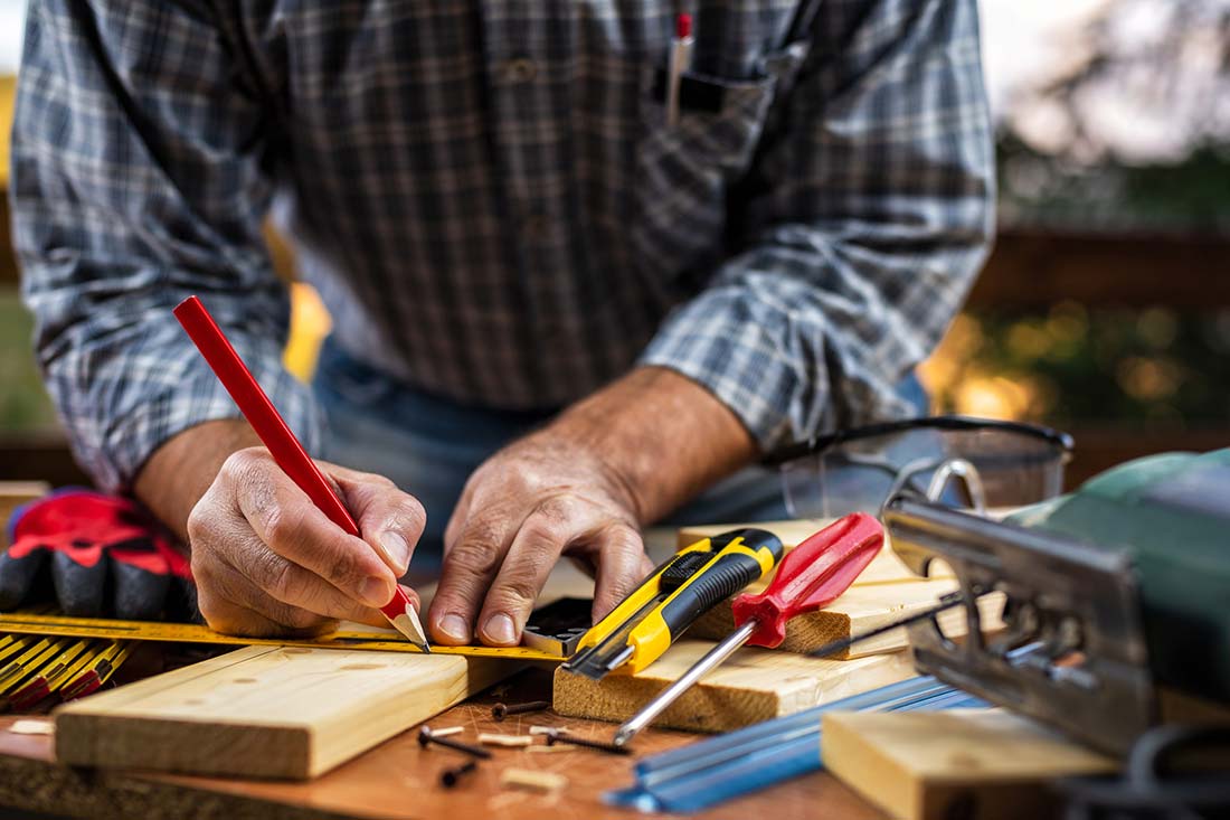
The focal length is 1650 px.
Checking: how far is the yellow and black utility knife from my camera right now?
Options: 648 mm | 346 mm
648 mm
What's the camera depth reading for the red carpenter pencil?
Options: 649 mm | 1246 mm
649 mm
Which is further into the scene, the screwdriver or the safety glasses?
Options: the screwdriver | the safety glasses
the safety glasses
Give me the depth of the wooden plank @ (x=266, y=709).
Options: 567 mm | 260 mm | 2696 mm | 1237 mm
567 mm
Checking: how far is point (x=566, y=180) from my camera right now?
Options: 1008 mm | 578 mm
1008 mm
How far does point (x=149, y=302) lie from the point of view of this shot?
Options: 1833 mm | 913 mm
913 mm
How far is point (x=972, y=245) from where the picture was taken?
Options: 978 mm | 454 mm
978 mm
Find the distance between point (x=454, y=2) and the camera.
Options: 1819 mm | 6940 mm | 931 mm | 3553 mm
931 mm
